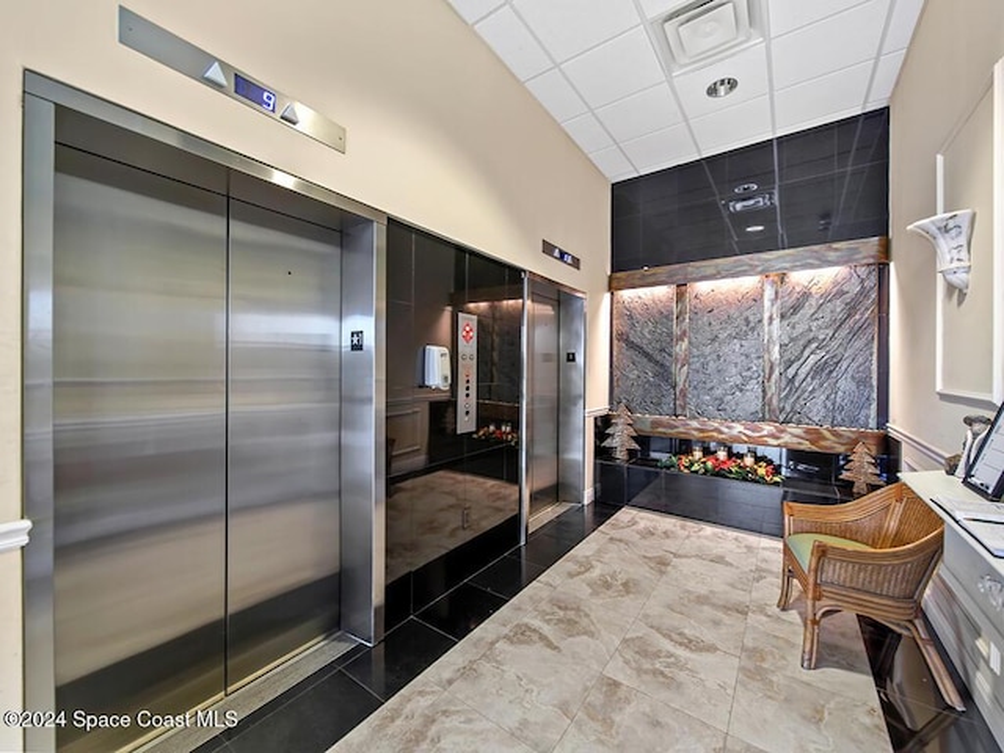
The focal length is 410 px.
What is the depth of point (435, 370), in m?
2.71
